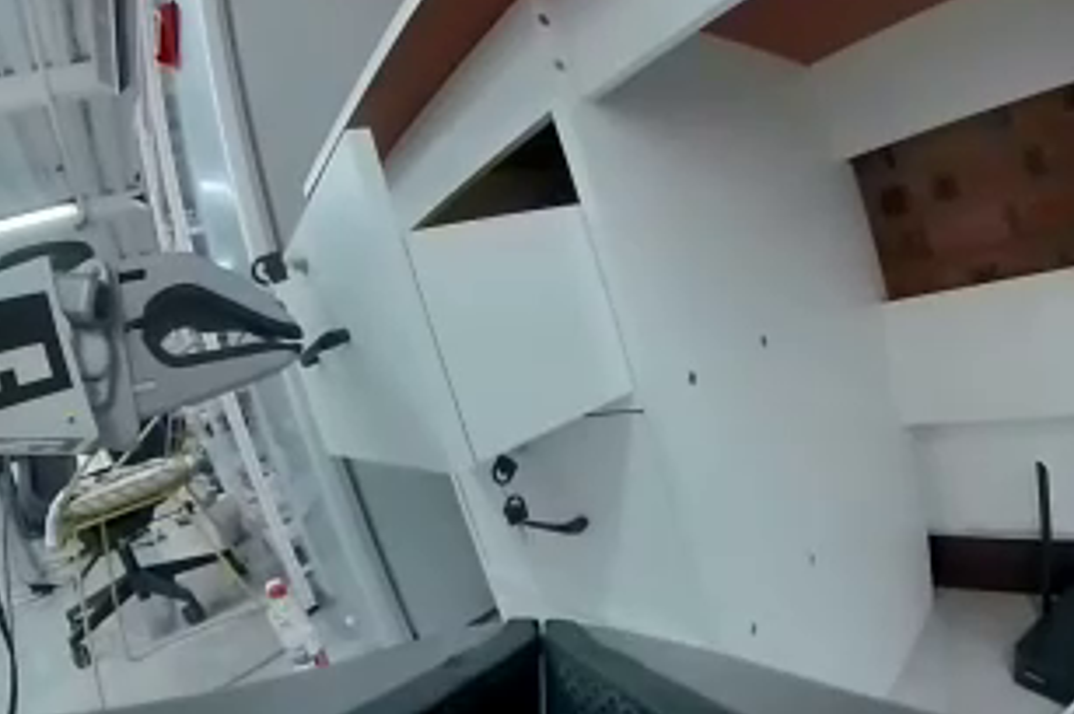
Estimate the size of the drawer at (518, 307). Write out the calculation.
Physical size ≈ 12.0 cm
Opposite edges: (491, 219), (556, 430)
Size in pixels = sqrt((556 - 491)^2 + (430 - 219)^2) = 221 px
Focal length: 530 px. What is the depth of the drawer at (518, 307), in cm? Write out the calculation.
Distance from the camera = focal length * physical size / size in pixels = 530 * 12.0 / 221 = 28.8 cm
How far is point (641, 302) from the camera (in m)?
0.312
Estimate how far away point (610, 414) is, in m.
0.348
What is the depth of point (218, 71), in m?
0.758
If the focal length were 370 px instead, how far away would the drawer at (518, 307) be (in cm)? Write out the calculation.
Distance from the camera = focal length * physical size / size in pixels = 370 * 12.0 / 221 = 20.1 cm
